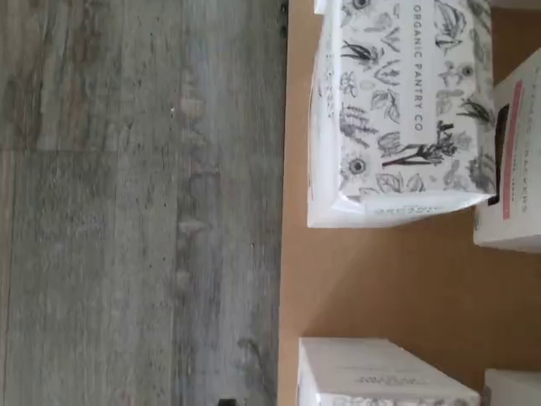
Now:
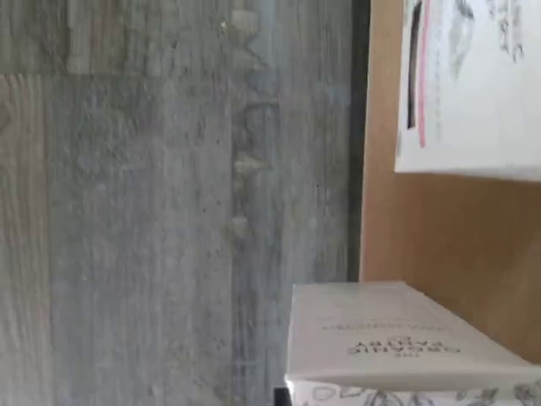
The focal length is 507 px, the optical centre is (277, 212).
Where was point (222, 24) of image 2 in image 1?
[172, 109]
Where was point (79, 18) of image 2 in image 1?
[51, 104]
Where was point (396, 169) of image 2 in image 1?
[308, 225]
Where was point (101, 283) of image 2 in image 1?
[52, 334]
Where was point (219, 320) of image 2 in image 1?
[160, 369]
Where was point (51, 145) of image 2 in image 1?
[18, 208]
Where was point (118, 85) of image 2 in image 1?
[80, 158]
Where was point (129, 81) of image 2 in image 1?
[90, 155]
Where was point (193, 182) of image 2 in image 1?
[142, 240]
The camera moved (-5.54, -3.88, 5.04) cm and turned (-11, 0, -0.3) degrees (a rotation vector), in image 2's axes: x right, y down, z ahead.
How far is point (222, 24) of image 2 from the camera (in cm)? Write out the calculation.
Match in image 1: (172, 109)
Lens distortion: small
Without the rotation = (172, 109) rotated by (11, 0, 0.3) degrees = (166, 2)
Shift in x = 166 - 222 = -56 px
Pixels from centre = 166 - 277 = -111 px
Depth = (focal length · move right - pixels from centre · move ahead) / shift = (507 · (-5.54) - (-111) · 5.04) / (-56) = (-2808.78 - (-559.44)) / (-56) = -2249.34 / (-56) = 40.2 cm
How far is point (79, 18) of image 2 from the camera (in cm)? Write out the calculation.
Match in image 1: (51, 104)
Lens distortion: small
Without the rotation = (51, 104) rotated by (11, 0, 0.3) degrees = (38, -5)
Shift in x = 38 - 79 = -41 px
Pixels from centre = 38 - 277 = -239 px
Depth = (focal length · move right - pixels from centre · move ahead) / shift = (507 · (-5.54) - (-239) · 5.04) / (-41) = (-2808.78 - (-1204.56)) / (-41) = -1604.22 / (-41) = 39.1 cm
